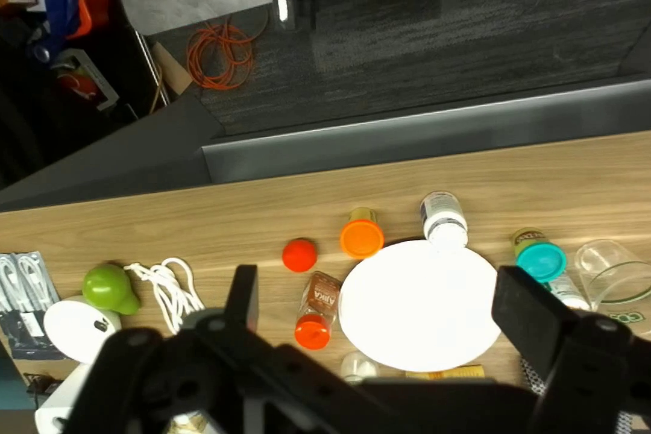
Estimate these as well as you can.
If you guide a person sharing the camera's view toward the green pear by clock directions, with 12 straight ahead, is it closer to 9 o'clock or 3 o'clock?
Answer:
9 o'clock
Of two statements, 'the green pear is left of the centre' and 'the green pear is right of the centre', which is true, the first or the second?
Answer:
the first
